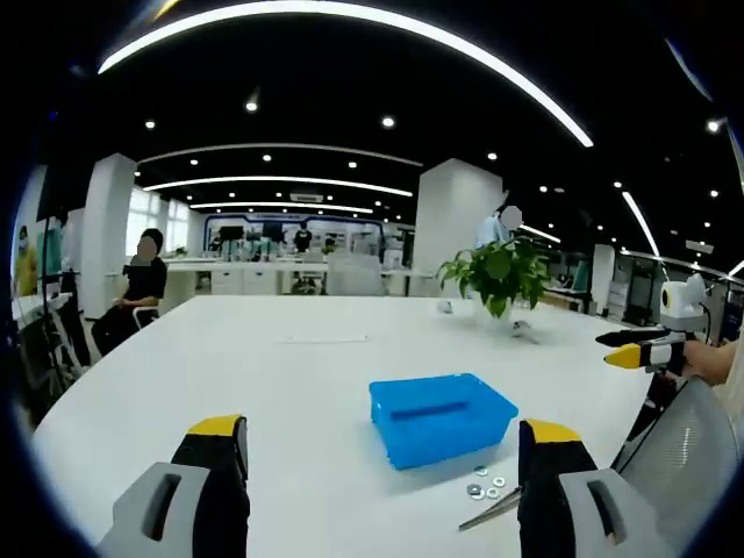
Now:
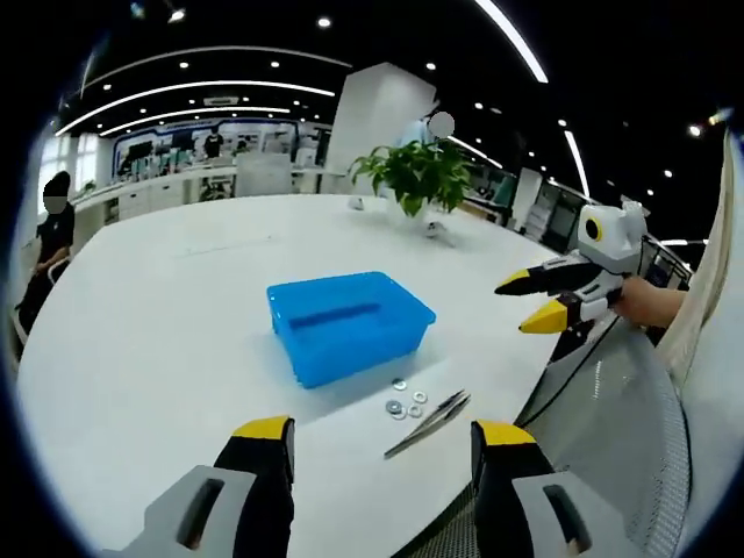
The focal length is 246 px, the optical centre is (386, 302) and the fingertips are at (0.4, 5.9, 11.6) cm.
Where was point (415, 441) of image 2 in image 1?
[490, 517]
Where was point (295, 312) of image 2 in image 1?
[393, 406]
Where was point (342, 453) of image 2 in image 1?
[422, 523]
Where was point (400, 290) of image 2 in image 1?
[487, 389]
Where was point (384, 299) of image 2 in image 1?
[472, 398]
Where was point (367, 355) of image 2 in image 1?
[456, 444]
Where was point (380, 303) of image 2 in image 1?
[469, 402]
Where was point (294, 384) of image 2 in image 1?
[387, 465]
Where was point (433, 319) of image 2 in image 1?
[515, 413]
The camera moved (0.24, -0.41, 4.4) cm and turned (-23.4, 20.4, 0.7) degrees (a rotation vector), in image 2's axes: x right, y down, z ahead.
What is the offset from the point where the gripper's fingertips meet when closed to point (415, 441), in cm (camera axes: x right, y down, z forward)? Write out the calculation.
Match in image 1: (490, 517)
Lens distortion: too large to triangulate
Depth by eye ≈ 19.8 cm
Right of the camera ≈ 2.6 cm
Down from the camera ≈ 12.6 cm
From the fingertips = (right, down, depth) - fingertips = (2.6, 12.6, 19.8) - (0.4, 5.9, 11.6) = (2.2, 6.7, 8.2) cm
Would closing now pinch that exact spot? no
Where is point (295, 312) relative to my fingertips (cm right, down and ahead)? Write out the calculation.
Match in image 1: (393, 406)
Lens distortion: too large to triangulate
Depth by eye ≈ 29.0 cm
Right of the camera ≈ -11.2 cm
Down from the camera ≈ 1.2 cm
From the fingertips = (right, down, depth) - fingertips = (-11.2, 1.2, 29.0) - (0.4, 5.9, 11.6) = (-11.6, -4.7, 17.4) cm
Would closing now pinch that exact spot? no
